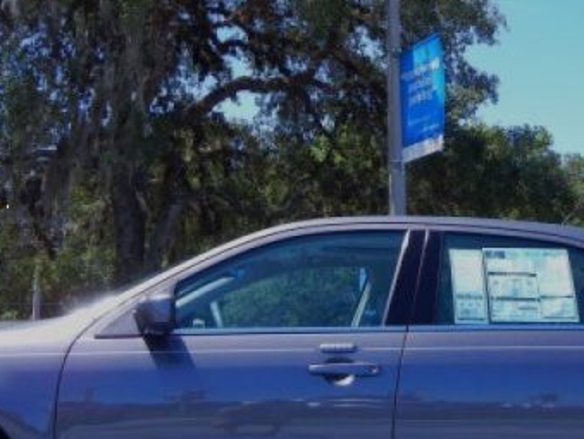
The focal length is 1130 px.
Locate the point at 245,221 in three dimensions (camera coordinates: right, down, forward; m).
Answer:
(-1.00, 0.03, 24.72)

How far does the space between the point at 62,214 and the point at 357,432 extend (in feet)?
60.2

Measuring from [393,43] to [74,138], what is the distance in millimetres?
9416

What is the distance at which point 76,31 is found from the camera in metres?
20.2

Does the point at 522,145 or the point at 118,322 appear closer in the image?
the point at 118,322

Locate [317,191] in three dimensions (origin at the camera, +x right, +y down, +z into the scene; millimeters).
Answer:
(562, -604, 24602)

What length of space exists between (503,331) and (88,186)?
19683 millimetres

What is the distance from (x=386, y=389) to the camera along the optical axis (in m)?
4.41

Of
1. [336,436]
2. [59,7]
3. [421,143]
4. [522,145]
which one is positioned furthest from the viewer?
[522,145]

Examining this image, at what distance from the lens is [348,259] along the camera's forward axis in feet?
15.8

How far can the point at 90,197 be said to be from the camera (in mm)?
25253

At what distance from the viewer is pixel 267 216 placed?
24.7m

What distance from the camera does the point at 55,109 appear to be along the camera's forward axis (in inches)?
794

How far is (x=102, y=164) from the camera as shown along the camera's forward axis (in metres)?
20.2

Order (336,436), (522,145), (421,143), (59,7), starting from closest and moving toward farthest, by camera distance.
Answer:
1. (336,436)
2. (421,143)
3. (59,7)
4. (522,145)

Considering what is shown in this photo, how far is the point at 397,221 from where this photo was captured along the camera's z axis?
16.0 feet

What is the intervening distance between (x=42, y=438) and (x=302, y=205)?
20246 millimetres

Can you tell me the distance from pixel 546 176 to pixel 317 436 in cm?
1983

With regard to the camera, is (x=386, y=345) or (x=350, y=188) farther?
(x=350, y=188)

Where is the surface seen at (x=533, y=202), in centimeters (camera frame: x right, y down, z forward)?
(498, -36, 2331)

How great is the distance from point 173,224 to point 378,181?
14.8 ft

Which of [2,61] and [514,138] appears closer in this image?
[2,61]

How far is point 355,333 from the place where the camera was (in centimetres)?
455
